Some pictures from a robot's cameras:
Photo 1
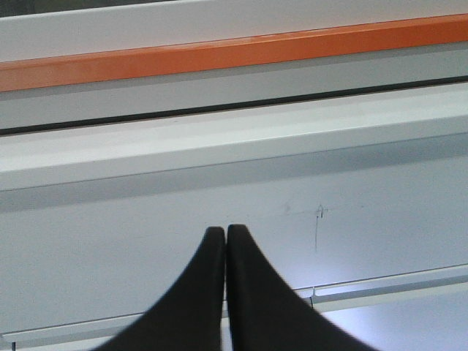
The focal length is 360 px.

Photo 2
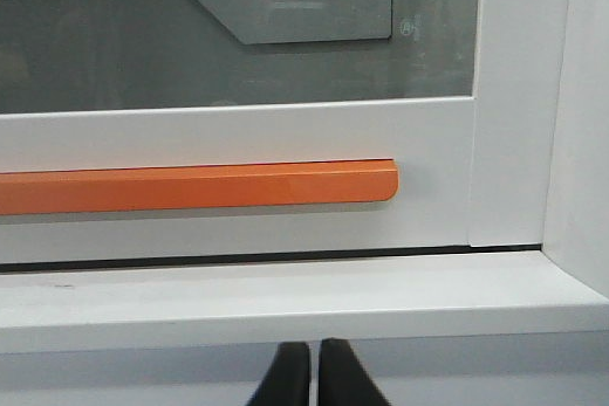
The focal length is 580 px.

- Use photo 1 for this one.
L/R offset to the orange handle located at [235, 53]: right by 0.012 m
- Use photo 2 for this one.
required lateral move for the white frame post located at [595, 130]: right
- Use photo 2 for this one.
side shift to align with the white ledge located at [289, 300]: left by 0.013 m
